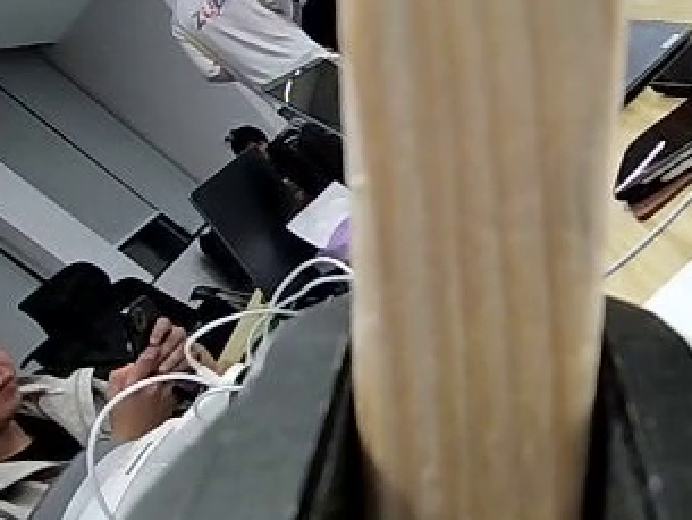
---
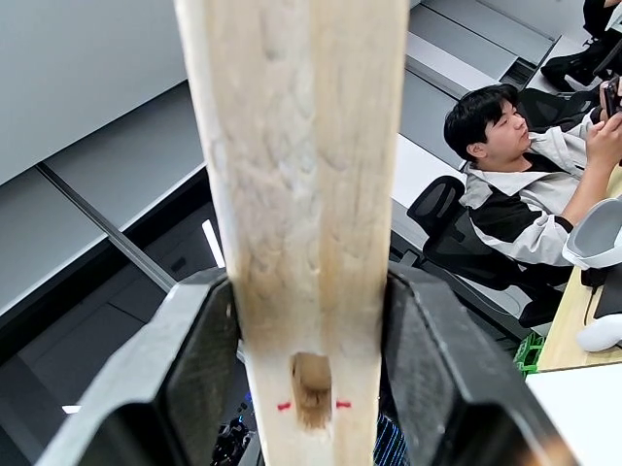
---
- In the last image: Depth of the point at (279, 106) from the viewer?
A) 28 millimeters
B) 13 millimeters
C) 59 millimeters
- C)
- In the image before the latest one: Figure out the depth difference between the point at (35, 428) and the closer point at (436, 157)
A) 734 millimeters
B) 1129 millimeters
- B)
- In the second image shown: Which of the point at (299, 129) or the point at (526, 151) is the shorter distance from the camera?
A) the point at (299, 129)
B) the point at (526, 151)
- A)
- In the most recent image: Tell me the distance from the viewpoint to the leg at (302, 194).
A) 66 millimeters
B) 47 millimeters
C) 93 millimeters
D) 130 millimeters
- A)
